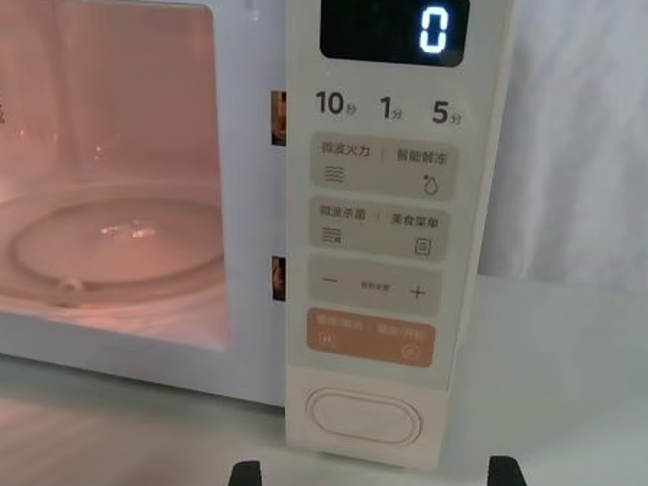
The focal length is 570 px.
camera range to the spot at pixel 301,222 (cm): 24.5
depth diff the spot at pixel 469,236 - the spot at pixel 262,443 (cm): -8.4
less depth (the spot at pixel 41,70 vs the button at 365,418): button at 365,418
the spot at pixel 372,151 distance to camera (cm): 22.6
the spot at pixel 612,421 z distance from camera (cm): 34.0
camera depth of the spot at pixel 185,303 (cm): 36.4
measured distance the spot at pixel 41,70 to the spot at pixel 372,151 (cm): 45.1
